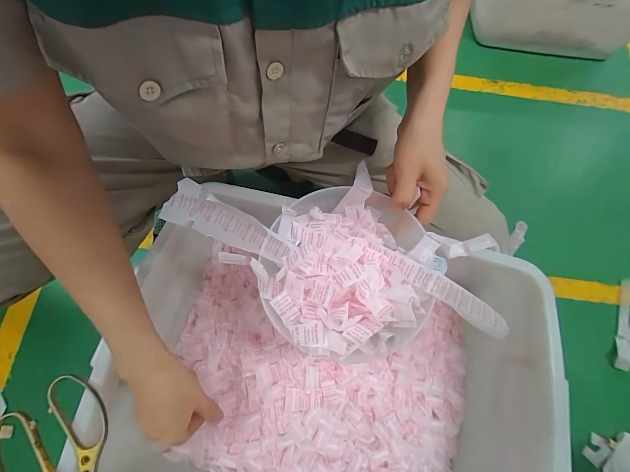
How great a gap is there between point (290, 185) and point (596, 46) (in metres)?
1.113

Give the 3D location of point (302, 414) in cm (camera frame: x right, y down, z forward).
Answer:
(-1.7, 24.2, 40.9)

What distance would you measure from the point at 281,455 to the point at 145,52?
18.45 inches

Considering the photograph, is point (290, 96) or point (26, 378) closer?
point (290, 96)

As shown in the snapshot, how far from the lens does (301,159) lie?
366mm

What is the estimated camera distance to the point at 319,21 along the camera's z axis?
22.0 cm

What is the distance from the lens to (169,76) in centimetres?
22.4

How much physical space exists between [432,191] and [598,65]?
3.805 feet

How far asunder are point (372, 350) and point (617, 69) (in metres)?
1.325

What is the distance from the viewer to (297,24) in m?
0.216

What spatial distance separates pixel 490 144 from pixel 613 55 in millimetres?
460

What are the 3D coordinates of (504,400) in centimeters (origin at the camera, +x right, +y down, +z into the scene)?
(26.6, 23.1, 42.3)

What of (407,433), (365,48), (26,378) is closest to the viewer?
(365,48)

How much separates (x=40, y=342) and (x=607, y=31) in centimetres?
171.5

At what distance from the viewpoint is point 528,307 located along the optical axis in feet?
1.301

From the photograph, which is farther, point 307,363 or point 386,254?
point 307,363

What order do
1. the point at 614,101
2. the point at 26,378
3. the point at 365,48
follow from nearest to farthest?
the point at 365,48 < the point at 26,378 < the point at 614,101

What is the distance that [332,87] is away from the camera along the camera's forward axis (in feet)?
0.911

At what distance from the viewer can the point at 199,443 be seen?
1.374ft

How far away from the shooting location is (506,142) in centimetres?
134.1

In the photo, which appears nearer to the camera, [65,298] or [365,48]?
[365,48]

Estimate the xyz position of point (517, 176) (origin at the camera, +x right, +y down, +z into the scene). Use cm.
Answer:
(92.7, -27.1, 138.2)

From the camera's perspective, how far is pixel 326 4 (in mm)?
212
